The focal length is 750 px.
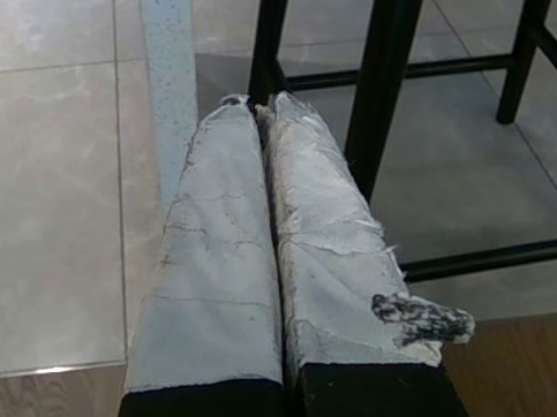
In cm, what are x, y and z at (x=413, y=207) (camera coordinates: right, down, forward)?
(18.7, -0.3, 109.4)

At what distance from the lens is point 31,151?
1141 mm

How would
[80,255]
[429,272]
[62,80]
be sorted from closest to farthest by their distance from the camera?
[429,272]
[80,255]
[62,80]

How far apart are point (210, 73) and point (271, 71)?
11.58 inches

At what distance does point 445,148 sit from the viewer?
1185 mm

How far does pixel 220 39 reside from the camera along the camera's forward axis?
137.4cm

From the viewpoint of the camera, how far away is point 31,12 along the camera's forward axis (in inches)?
56.20

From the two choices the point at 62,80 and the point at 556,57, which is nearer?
the point at 556,57

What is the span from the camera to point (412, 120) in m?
1.227

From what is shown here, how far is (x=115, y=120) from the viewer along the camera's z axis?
3.943 feet

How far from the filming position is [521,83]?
116.7 centimetres

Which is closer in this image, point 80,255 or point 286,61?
point 80,255

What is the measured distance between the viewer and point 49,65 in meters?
1.304

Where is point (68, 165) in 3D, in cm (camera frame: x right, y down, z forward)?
(-32.4, -6.7, 112.4)

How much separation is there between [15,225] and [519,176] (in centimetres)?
73.5

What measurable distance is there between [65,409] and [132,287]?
0.612 feet

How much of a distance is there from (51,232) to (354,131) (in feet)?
1.687

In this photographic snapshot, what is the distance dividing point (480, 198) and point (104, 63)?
2.228 ft

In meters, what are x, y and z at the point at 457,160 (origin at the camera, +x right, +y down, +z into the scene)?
(0.265, -0.074, 1.164)

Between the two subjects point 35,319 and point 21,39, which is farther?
point 21,39

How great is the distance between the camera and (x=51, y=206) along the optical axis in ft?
3.471

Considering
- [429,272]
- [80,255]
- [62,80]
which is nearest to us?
[429,272]

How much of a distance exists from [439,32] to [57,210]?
78.4 centimetres
